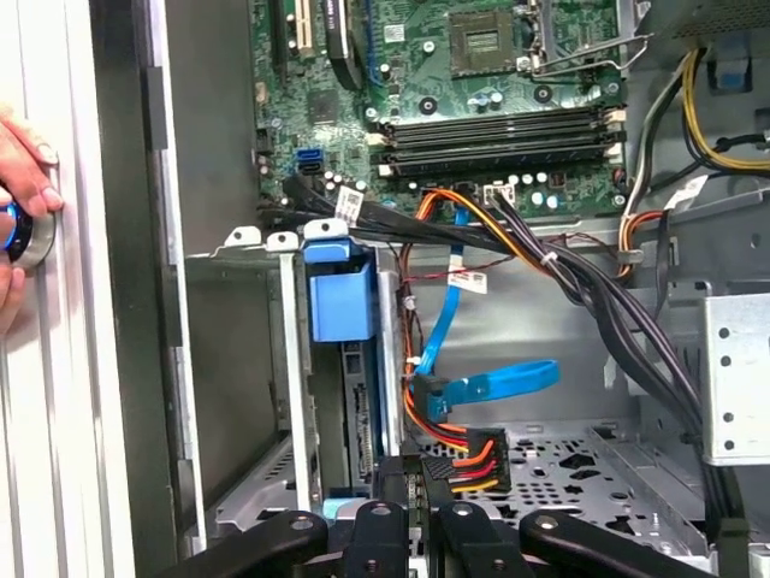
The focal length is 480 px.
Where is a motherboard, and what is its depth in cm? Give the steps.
Position in the image: (389, 99)
Endpoints: (258, 108), (622, 108)
Size in pixels = 622 - 258 = 364 px
Real size: about 24.1 cm
Distance from the camera = focal length * real size / size in pixels = 480 * 24.1 / 364 = 31.8 cm
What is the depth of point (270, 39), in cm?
32.5
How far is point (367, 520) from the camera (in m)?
0.107
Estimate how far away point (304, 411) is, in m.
0.195
